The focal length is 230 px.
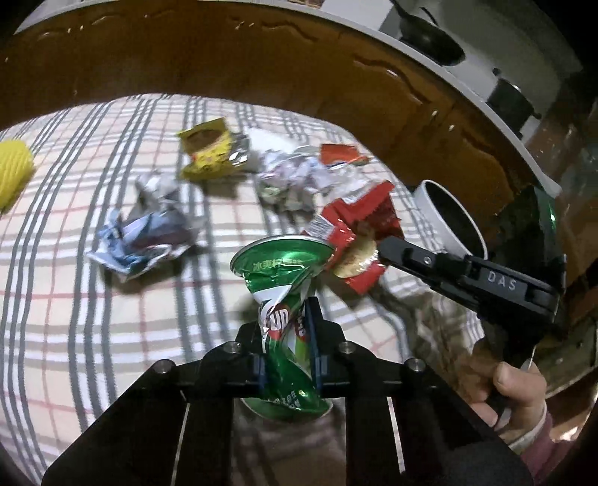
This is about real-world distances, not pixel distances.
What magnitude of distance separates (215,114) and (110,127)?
0.497 ft

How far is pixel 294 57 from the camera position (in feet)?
2.22

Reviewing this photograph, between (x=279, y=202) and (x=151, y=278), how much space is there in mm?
126

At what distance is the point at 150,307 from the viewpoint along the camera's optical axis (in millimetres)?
123

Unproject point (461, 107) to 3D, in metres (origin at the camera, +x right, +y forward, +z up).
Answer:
(0.536, 0.459, 0.429)

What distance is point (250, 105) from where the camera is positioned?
333mm

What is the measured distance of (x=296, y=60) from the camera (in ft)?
2.23

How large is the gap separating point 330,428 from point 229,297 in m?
0.11

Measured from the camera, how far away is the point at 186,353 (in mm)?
117

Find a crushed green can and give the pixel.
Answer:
(283,283)

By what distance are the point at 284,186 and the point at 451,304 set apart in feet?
0.78

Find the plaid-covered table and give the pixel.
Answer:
[75, 299]

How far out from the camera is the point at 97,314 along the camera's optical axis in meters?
0.10

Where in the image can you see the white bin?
(433,202)

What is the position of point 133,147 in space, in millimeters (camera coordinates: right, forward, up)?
(-167, 192, 108)

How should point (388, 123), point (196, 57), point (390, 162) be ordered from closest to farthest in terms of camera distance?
point (388, 123)
point (390, 162)
point (196, 57)

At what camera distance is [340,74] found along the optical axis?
635 mm

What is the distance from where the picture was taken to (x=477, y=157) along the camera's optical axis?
0.51 m

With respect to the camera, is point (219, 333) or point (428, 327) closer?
point (219, 333)

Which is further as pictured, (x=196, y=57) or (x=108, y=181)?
(x=196, y=57)
